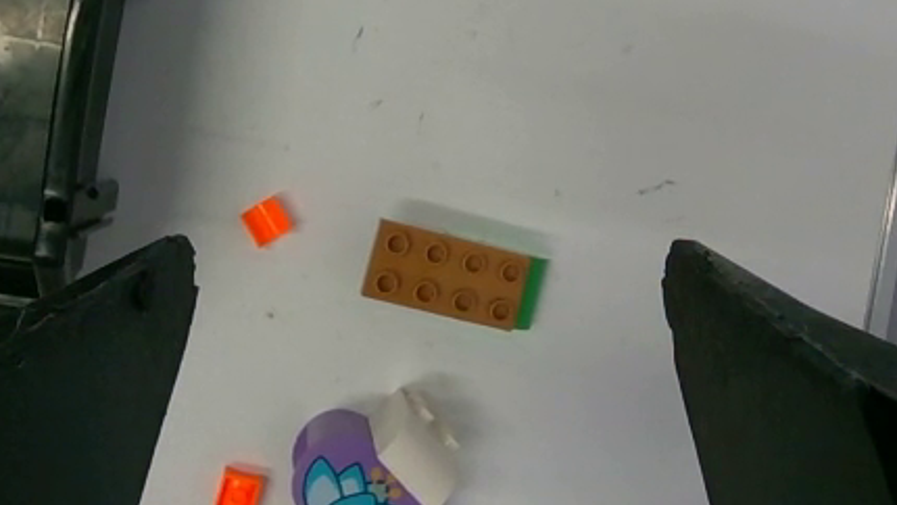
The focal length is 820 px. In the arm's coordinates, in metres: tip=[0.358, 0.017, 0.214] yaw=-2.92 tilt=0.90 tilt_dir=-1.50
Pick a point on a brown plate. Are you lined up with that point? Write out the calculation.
Brown plate: at (443, 276)
Going straight down, the gripper lands at: (358, 205)
Gap right in the picture ~ 0.032 m
Gap up in the picture ~ -0.028 m
Picture right, in the arm's axes = (cos(yaw), sin(yaw)) = (cos(-2.92), sin(-2.92)) = (-0.976, -0.220)
Picture up, in the arm's axes = (-sin(yaw), cos(yaw)) = (0.220, -0.976)
Move = gap right * picture right + gap up * picture up = 0.032 * (-0.976, -0.220) + (-0.028) * (0.220, -0.976) = (-0.037, 0.020) m
New position = tip + move = (0.358, 0.017) + (-0.037, 0.020) = (0.321, 0.037) m
Distance to move = sqrt((-0.037)**2 + 0.020**2) = 0.042 m
Lined up (within 0.02 m)? 0.042 >= 0.02, so no
